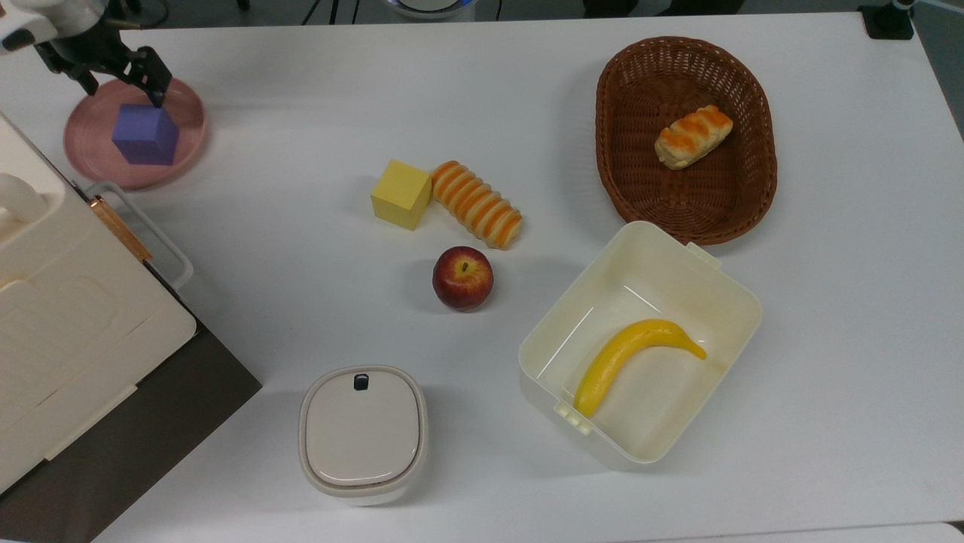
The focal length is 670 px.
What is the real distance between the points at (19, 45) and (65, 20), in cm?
5.7
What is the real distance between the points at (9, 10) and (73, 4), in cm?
6.3
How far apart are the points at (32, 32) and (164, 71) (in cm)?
16.0
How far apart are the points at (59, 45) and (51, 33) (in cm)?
4.0
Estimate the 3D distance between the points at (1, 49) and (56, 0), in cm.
8.5
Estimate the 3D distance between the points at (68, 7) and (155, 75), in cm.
13.8
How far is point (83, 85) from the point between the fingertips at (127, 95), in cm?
5.1
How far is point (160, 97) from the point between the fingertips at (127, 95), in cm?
5.8
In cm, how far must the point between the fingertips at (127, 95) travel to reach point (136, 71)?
7.6
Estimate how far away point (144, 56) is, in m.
0.81
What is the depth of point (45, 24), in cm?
70.9
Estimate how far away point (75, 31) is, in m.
0.73
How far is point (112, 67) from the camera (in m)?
0.82
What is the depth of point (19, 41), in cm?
71.4
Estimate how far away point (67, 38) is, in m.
0.75
